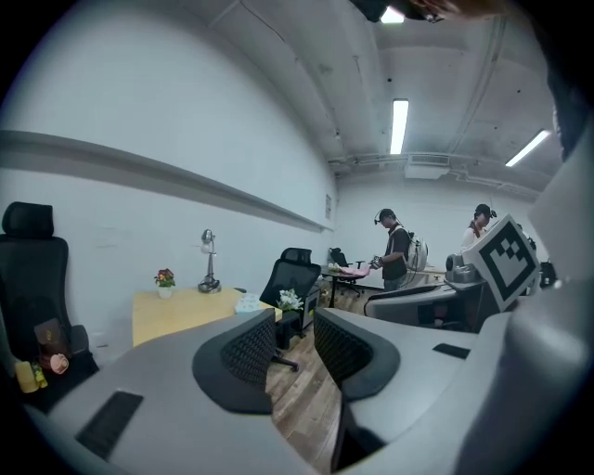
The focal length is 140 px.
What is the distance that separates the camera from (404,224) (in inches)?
119.46

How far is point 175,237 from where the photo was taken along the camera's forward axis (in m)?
0.825

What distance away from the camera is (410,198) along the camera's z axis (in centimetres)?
295.7

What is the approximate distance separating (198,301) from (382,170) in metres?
4.518

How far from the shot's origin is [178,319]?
1.357 ft

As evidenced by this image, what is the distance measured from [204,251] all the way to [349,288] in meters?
3.525

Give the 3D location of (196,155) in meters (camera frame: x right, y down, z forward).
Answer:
(-0.697, -0.582, 0.765)

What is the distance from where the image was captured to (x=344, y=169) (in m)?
3.476

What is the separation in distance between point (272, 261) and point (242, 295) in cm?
99.6

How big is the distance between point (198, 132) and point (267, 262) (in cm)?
149.2

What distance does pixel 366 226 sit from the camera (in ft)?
11.404

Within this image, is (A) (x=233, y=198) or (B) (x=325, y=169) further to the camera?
(B) (x=325, y=169)

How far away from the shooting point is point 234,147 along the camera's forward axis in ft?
3.375

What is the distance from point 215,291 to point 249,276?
0.688 meters

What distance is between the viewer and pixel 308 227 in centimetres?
270.3

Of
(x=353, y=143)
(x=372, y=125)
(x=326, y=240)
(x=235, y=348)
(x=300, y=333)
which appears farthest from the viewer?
(x=326, y=240)

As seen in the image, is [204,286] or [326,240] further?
[326,240]

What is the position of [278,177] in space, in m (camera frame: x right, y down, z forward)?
(-0.215, -0.742, 1.603)

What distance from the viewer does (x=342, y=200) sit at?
12.402ft

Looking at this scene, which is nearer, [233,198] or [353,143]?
[233,198]

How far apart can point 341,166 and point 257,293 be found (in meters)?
3.529

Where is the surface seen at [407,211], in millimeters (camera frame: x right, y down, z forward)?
(2832, -689, 2993)

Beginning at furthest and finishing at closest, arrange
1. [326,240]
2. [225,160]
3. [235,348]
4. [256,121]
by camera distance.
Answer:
[326,240] > [256,121] > [225,160] > [235,348]
